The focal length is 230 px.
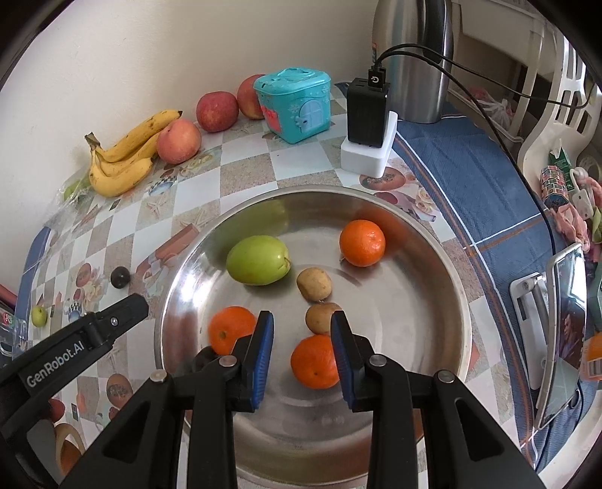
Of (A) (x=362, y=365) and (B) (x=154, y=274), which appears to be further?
(B) (x=154, y=274)

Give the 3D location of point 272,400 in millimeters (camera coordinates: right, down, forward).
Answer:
(-21, 107, 149)

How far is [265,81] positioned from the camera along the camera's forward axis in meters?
0.216

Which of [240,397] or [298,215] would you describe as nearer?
[240,397]

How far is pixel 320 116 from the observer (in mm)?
255

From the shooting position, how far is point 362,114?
0.590 ft

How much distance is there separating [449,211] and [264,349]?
21.9 centimetres

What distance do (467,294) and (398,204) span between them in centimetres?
11.0

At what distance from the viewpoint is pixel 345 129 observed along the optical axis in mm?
281

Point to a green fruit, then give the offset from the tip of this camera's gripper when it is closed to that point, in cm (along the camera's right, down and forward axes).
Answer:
(258, 265), offset (-3.1, -3.1, 3.8)

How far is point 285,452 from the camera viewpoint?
12.2 cm

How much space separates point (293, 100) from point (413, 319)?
25.2 centimetres

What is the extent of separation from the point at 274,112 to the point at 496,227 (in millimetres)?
289

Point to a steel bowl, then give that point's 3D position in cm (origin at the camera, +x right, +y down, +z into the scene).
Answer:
(462, 300), at (11.3, 2.9, 12.8)

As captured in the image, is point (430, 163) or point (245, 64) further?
point (245, 64)

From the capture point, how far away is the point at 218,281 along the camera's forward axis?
7.68 inches

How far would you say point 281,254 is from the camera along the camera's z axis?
170mm

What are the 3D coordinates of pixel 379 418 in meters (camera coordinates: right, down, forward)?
(0.022, 0.044, 0.050)

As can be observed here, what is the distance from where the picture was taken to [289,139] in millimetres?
270
